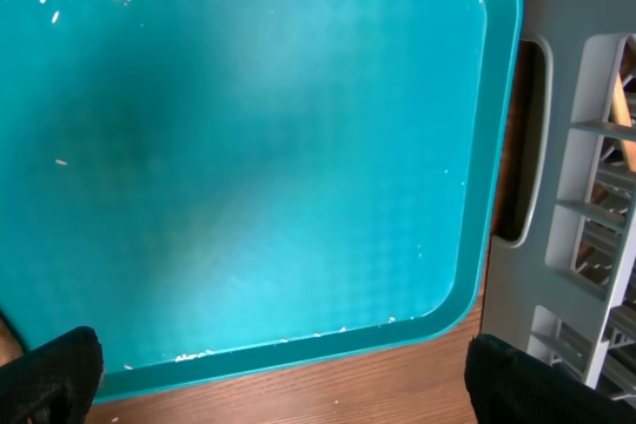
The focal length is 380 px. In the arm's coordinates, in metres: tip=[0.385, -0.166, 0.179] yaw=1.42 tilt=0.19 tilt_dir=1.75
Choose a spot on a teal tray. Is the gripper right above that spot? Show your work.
Teal tray: at (237, 165)
Where the gripper would land: (236, 161)
Gap right in the image ≈ 0.000 m
Gap up in the image ≈ -0.003 m
Image right, in the arm's axes = (cos(yaw), sin(yaw)) = (cos(1.42), sin(1.42)) = (0.150, 0.989)
Image up, in the arm's axes = (-sin(yaw), cos(yaw)) = (-0.989, 0.150)
Move = gap right × image right + gap up × image up = 0.000 × (0.150, 0.989) + (-0.003) × (-0.989, 0.150) = (0.003, 0.000) m
Goal = tip + move = (0.385, -0.166) + (0.003, 0.000) = (0.388, -0.166) m
Length of the move = √(0.003² + 0.000²) = 0.003 m
Lined up (within 0.02 m)? 0.003 < 0.02, so yes
